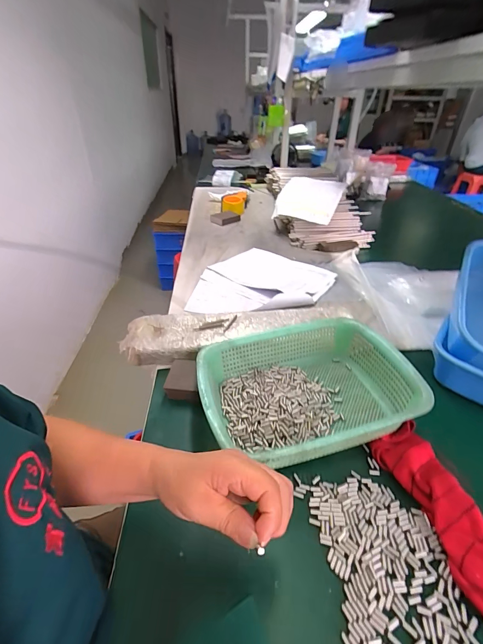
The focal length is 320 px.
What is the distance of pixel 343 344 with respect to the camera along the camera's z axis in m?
0.572

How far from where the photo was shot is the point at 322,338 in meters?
0.570

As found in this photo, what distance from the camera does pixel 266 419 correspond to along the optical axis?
0.454 meters

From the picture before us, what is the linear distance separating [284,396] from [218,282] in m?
0.428

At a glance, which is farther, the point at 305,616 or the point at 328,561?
the point at 328,561

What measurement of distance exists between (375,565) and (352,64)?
3.458 ft

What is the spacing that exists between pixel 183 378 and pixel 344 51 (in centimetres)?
90.4

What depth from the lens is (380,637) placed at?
0.956ft

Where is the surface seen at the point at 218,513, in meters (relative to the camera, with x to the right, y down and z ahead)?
(-0.019, 0.157, 0.262)

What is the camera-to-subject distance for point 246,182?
5.700 ft

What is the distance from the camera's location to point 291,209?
3.537 ft

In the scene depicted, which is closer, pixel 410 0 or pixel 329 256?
pixel 410 0

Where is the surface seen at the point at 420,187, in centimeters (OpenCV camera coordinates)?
(99.4, -74.5, 177.1)

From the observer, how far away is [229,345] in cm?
52.3

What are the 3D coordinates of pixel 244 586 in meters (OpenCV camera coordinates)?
(0.003, 0.267, 0.323)

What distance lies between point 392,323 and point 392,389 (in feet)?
0.883

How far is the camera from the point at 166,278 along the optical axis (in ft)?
6.997

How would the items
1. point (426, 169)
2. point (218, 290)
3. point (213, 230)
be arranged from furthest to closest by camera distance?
1. point (426, 169)
2. point (213, 230)
3. point (218, 290)

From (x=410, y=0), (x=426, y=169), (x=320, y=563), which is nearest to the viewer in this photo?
(x=320, y=563)

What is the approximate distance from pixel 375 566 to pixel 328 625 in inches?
2.98

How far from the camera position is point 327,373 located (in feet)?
1.817

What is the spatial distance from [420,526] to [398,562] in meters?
0.052

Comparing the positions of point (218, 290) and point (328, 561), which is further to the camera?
point (218, 290)
